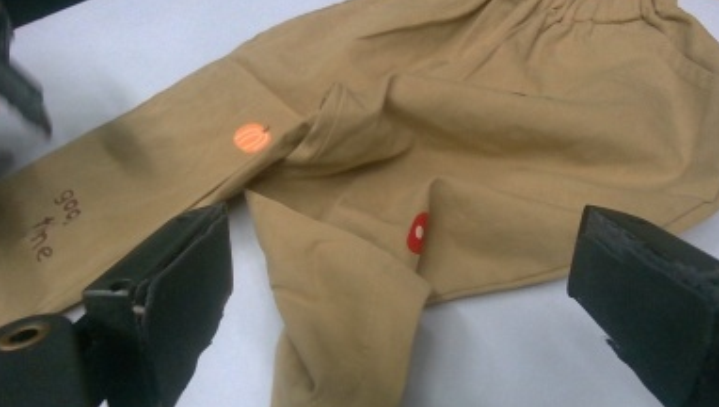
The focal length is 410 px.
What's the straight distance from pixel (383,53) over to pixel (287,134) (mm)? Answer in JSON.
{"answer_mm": 115}
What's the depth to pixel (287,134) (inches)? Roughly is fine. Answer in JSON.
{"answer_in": 8}
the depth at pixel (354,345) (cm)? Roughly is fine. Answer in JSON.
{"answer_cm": 17}
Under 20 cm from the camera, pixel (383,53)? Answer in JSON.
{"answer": false}
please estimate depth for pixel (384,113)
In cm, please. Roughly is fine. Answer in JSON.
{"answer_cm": 22}
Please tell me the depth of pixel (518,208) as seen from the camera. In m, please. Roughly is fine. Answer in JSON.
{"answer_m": 0.19}
